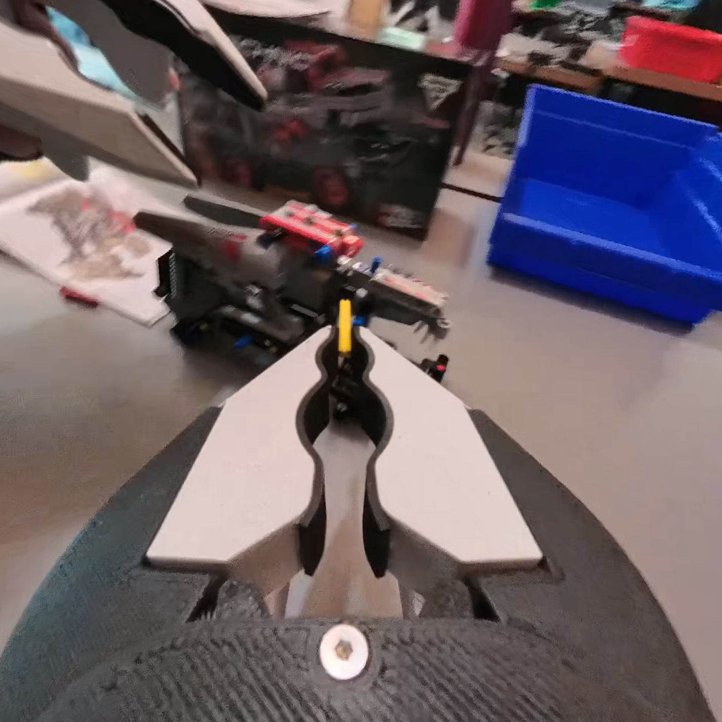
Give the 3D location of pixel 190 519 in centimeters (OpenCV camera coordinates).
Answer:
(-2.9, 2.7, 6.8)

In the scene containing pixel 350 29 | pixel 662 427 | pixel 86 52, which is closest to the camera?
pixel 662 427

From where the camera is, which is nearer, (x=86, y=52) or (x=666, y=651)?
(x=666, y=651)

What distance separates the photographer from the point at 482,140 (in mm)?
1573

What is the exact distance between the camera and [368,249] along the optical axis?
14.67 inches

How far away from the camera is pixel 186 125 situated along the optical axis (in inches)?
15.46

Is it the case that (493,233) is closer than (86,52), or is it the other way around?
(493,233)

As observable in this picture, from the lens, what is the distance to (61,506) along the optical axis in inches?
6.78

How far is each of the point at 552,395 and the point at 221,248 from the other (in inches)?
8.80

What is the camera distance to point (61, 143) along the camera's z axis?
0.124m

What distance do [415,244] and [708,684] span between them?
1.119ft

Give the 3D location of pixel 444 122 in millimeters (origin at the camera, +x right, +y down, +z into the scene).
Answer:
(66, -189, 330)

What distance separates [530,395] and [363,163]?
0.246 metres

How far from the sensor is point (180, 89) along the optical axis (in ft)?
1.224

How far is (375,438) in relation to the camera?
10.6cm

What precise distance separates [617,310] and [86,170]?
0.392m

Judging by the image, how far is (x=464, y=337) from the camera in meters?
0.303

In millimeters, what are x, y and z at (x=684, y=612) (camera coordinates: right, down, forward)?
(144, 112, 187)

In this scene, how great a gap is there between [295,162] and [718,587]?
16.41 inches

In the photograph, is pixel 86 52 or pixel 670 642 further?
pixel 86 52

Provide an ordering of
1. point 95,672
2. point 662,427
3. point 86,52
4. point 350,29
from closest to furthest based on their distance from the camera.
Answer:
point 95,672 → point 662,427 → point 350,29 → point 86,52

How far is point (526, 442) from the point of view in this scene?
24.3cm

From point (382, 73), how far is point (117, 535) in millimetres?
363
